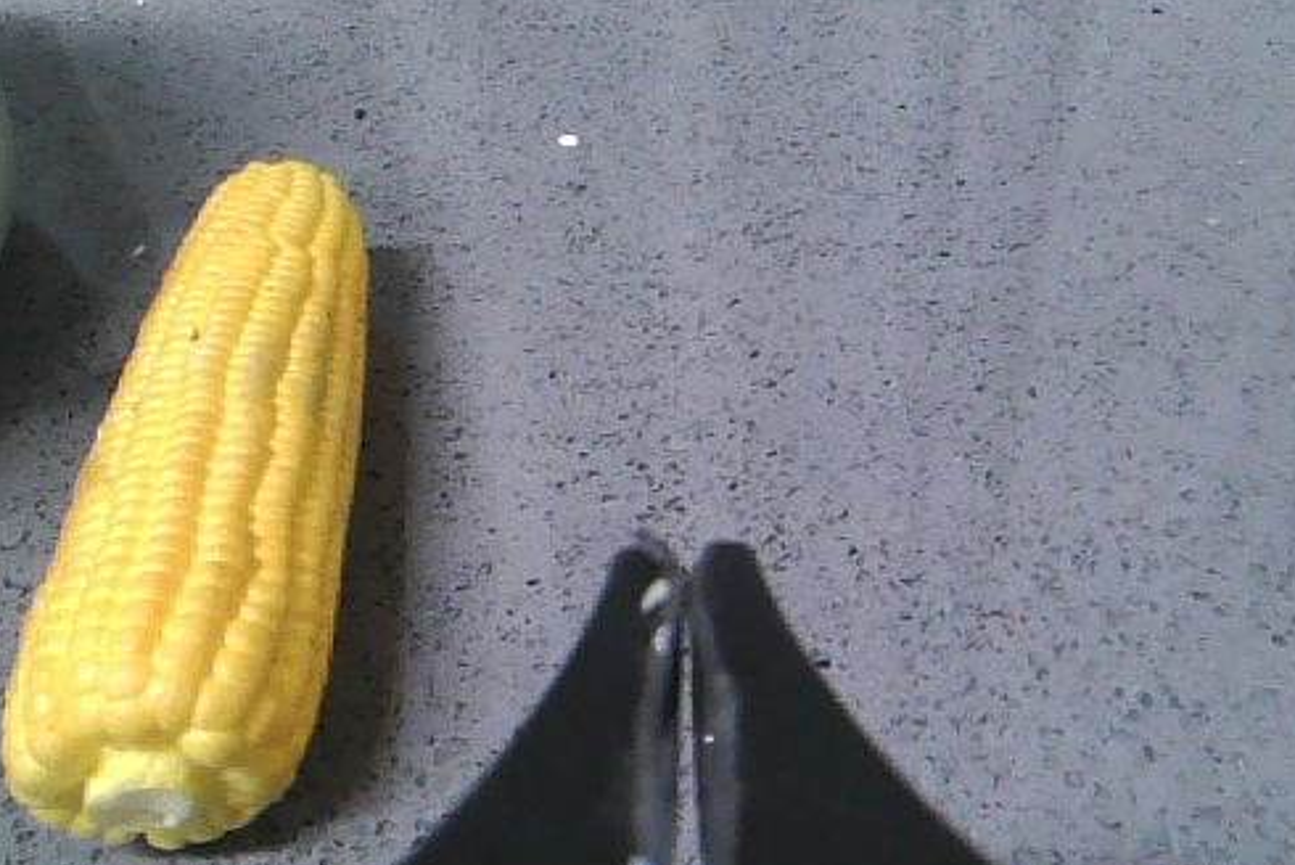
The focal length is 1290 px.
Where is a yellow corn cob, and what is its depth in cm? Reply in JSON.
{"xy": [175, 644], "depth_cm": 20.2}
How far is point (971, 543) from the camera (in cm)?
26.4
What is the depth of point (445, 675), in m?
0.25
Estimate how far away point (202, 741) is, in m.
0.20
